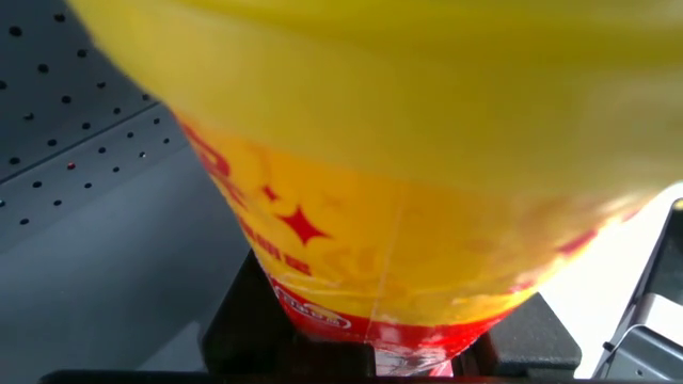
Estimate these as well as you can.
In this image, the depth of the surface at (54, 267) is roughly 10.2 inches.
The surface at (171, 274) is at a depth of 10.4 inches.
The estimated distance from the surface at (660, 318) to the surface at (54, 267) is 23.7 inches.
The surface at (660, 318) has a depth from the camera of 15.6 inches.
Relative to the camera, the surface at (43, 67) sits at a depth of 8.9 inches.
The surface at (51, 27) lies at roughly 8.4 inches from the camera.
